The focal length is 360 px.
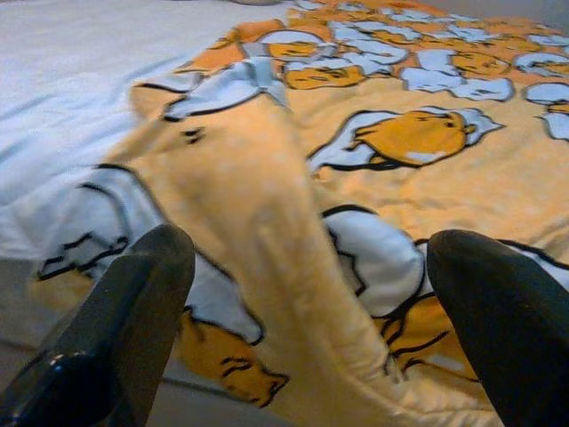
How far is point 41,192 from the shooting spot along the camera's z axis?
34.8 centimetres

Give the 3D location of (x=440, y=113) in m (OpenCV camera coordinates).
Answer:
(0.188, -0.121, 0.438)

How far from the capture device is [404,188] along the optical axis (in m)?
0.33

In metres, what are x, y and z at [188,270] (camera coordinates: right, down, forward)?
(-0.026, 0.016, 0.099)

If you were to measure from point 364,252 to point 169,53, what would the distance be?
573mm

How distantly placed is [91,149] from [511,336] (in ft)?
1.33

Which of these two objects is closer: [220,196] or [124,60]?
[220,196]

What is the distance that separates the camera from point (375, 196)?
320mm

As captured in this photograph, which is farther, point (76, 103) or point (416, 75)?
point (416, 75)

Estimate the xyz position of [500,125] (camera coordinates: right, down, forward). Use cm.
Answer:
(25.6, -10.5, 43.2)

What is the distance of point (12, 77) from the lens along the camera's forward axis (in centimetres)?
51.6

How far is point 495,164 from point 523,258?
33.4cm

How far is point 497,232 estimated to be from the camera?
29.7cm

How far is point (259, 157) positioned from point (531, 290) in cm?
23.1

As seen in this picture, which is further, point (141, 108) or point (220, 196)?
point (141, 108)

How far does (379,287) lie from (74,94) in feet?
1.51

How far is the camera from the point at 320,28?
2.679ft

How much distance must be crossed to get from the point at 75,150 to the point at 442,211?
0.37 meters

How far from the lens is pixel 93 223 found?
0.32m

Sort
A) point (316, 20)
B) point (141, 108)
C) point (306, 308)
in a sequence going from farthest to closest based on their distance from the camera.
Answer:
point (316, 20), point (141, 108), point (306, 308)

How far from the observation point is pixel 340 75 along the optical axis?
55.5 centimetres

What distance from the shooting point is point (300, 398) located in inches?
12.08

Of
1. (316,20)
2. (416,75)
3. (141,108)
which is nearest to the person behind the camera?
(141,108)
